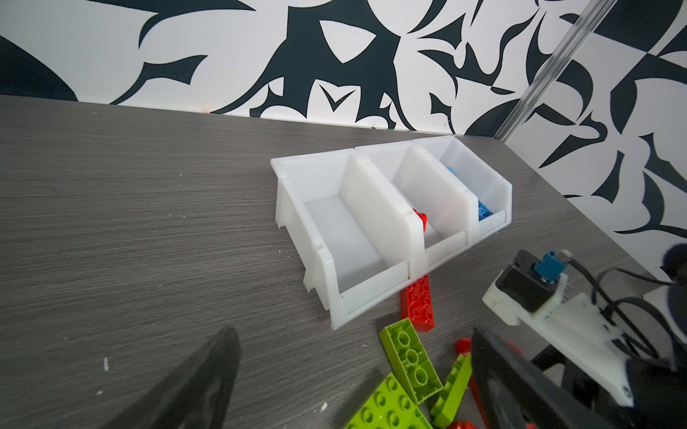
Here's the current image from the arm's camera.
the long red lego at [418, 302] compared to pixel [299, 331], nearer: pixel [299, 331]
camera depth of pixel [227, 47]: 42.3 cm
pixel [560, 43] depth (from camera): 64.1 cm
